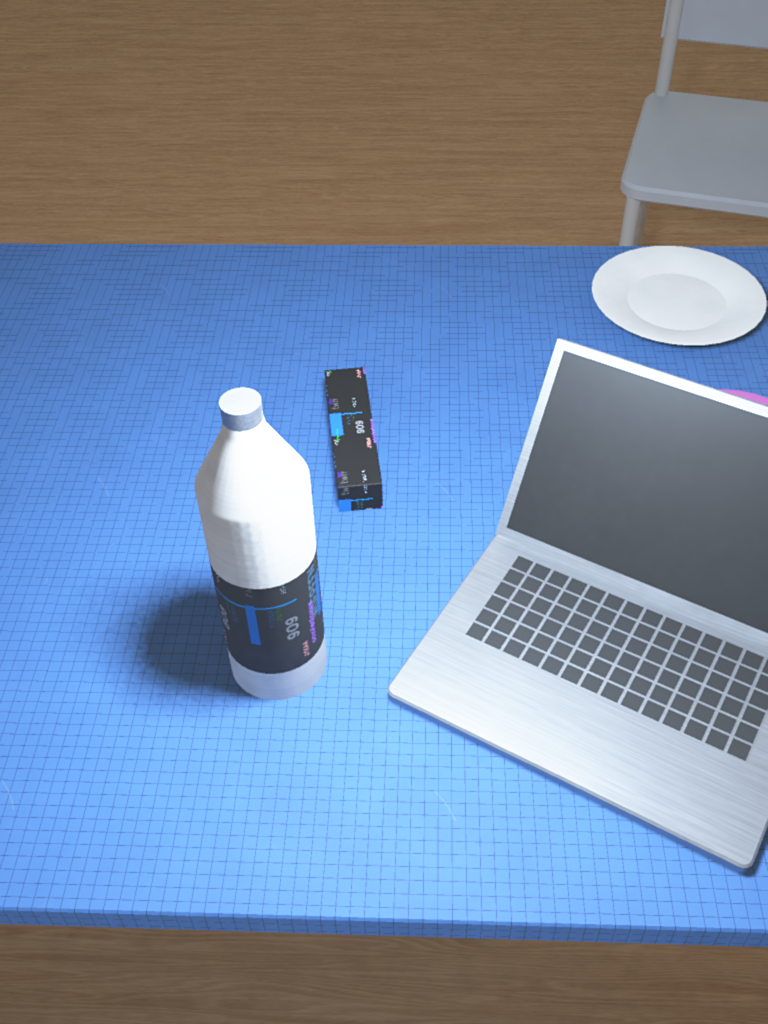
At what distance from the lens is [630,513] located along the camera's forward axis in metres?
1.015

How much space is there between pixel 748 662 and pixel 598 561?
0.165 meters

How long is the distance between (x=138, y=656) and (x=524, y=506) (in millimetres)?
397

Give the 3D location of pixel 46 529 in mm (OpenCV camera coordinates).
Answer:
(-349, 18, 1111)

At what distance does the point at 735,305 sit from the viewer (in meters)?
1.344

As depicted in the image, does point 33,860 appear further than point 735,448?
No

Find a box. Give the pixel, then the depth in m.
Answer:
(353, 440), 1.141 m

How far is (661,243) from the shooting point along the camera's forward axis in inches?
106.39

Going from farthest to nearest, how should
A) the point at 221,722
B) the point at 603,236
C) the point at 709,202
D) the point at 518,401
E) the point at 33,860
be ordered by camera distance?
1. the point at 603,236
2. the point at 709,202
3. the point at 518,401
4. the point at 221,722
5. the point at 33,860

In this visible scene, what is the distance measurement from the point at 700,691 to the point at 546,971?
2.312 feet

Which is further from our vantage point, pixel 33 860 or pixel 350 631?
pixel 350 631

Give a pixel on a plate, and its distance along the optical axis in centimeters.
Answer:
(679, 295), 136.8 centimeters

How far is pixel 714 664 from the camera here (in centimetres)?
96.4

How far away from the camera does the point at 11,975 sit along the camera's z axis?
1.477 metres

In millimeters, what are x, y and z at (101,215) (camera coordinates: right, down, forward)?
(-748, -785, 2847)

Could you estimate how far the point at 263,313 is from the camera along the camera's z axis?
4.479 feet

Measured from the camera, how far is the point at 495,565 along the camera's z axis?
105.0 cm

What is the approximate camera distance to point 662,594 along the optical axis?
3.325 feet

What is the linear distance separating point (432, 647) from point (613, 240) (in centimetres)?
198.6
